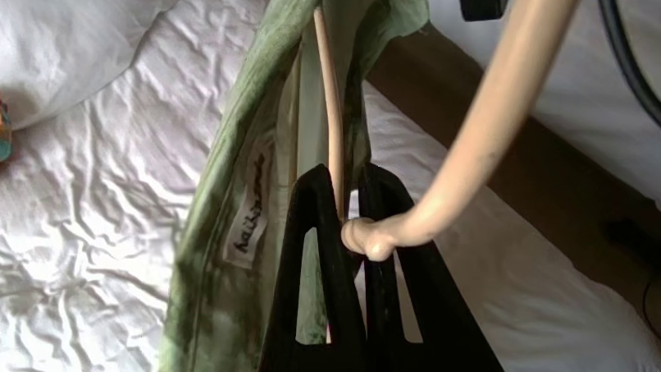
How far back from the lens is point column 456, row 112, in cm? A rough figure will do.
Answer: 182 centimetres
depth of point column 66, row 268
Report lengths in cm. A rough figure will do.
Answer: 85 centimetres
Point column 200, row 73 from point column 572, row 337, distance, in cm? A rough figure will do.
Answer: 82 centimetres
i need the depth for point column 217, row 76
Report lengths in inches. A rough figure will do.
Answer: 42 inches
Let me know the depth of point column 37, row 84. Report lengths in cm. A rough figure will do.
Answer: 94 centimetres
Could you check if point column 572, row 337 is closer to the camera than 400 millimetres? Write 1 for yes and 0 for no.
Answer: 0
